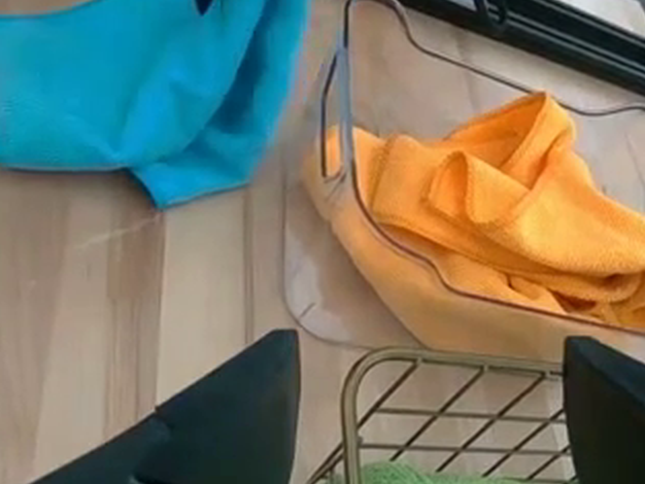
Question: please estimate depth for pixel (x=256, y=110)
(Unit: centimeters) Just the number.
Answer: 35.7

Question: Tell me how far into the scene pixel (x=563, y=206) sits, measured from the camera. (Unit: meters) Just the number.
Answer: 0.349

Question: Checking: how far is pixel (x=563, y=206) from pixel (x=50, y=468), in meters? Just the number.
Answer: 0.271

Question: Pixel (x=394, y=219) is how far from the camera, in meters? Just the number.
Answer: 0.346

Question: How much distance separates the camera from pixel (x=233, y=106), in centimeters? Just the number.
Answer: 35.9

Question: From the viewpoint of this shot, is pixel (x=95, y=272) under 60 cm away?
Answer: Yes

